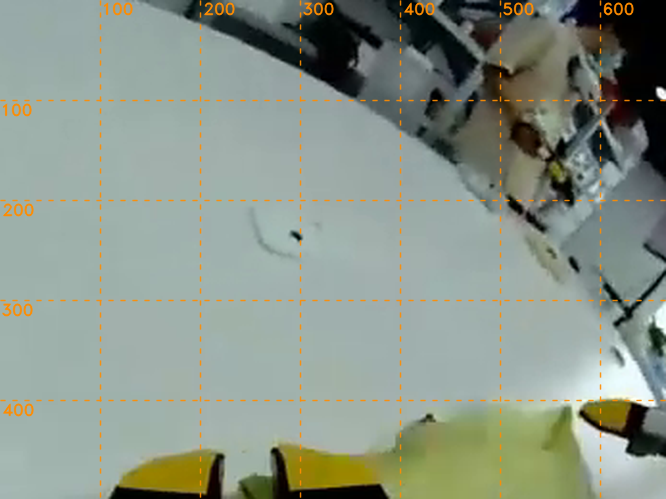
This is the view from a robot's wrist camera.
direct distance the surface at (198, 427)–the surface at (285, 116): 16 inches
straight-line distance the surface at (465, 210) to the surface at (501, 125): 29 inches
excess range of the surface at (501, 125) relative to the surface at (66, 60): 40 inches
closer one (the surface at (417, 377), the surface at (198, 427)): the surface at (198, 427)
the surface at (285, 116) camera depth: 19 inches
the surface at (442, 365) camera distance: 11 inches
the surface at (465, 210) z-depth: 30 inches
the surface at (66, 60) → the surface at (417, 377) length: 15 inches
